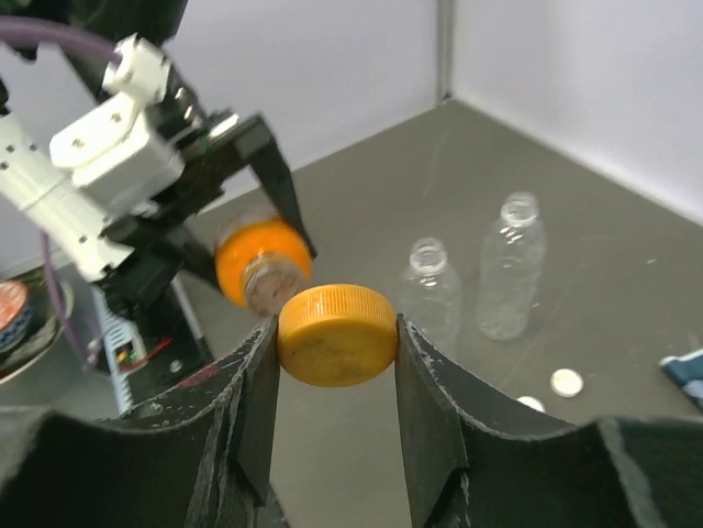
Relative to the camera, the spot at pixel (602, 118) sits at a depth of 0.734 m.
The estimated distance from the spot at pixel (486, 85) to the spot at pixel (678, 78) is 0.388 m.
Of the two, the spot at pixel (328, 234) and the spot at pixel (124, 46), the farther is the spot at pixel (328, 234).
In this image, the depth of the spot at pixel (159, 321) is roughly 0.597 m.
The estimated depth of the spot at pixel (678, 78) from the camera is 0.609 m.
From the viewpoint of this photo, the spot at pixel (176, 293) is 0.646 m away.
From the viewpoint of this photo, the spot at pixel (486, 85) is 0.932 m away.
